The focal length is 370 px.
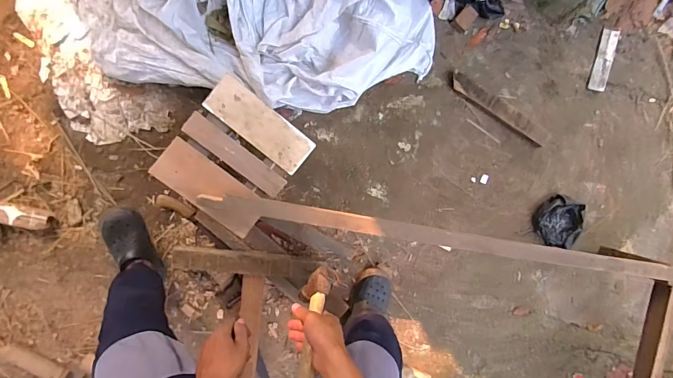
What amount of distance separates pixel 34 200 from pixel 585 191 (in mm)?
1799

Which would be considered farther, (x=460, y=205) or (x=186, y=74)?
(x=460, y=205)

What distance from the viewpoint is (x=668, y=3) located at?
1175 millimetres

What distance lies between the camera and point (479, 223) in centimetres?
123.9

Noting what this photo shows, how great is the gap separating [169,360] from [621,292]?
1.465m

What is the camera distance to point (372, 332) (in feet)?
2.419

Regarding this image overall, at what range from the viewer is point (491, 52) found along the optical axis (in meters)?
1.207

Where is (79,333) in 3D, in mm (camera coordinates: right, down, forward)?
(-824, 463, 1181)

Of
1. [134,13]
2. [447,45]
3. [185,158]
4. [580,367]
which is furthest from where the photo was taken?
[580,367]

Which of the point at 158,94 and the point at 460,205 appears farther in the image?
the point at 460,205

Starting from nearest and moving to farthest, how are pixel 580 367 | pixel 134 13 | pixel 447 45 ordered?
pixel 134 13 < pixel 447 45 < pixel 580 367

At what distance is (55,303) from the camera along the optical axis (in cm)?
115.6

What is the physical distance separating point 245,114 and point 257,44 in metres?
0.292

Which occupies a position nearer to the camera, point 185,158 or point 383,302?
point 185,158

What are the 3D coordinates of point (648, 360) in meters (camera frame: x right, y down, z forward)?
(0.929, 0.511, 1.094)

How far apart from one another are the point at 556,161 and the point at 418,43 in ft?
2.001

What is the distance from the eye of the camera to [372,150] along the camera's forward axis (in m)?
1.198

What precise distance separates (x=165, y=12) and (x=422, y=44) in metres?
0.746

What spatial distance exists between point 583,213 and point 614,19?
2.098 feet

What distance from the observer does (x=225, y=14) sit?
1091 mm

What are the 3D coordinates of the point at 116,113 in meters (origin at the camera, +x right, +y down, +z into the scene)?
(-0.675, -0.231, 1.132)

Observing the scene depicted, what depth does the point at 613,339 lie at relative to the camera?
135.2 cm

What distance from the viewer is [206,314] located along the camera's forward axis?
120.3 cm
